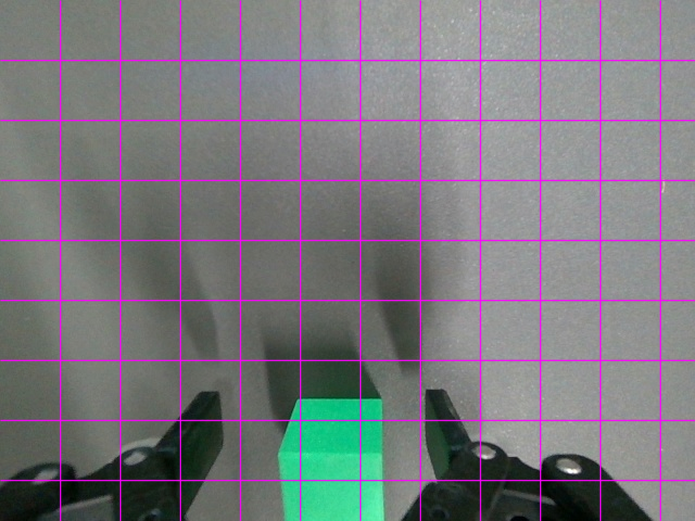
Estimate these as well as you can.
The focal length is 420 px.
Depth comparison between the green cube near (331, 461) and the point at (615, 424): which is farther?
The point at (615, 424)
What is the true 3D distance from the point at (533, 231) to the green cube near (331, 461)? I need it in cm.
Approximately 10.6 cm
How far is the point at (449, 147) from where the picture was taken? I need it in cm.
Approximately 14.7 cm
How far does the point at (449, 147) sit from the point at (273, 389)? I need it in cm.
Approximately 11.5 cm
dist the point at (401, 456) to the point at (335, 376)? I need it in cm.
Approximately 4.5 cm
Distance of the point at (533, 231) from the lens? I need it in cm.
Approximately 15.1 cm
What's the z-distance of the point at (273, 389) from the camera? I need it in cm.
Approximately 17.0 cm
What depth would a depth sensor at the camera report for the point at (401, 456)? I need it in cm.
Approximately 17.3 cm
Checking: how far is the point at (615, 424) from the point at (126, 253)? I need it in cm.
Approximately 20.3 cm
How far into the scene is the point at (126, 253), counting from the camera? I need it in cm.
Approximately 16.1 cm
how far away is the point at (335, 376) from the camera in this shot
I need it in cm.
Approximately 16.8 cm
